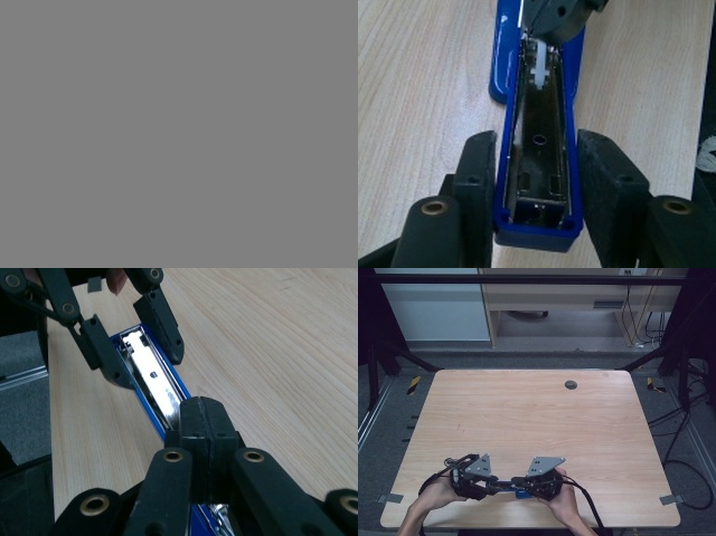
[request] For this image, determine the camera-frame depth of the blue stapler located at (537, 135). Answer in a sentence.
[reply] The estimated depth of the blue stapler located at (537, 135) from the camera is 0.091m.
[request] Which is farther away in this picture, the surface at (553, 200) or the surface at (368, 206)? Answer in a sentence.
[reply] For the surface at (553, 200) versus the surface at (368, 206), the deeper object is the surface at (368, 206).
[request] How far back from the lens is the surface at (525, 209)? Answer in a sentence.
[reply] The camera sees the surface at (525, 209) at a depth of 0.076m.
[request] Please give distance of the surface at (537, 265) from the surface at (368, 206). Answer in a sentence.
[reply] The estimated distance from the surface at (368, 206) to the surface at (537, 265) is 0.092m.
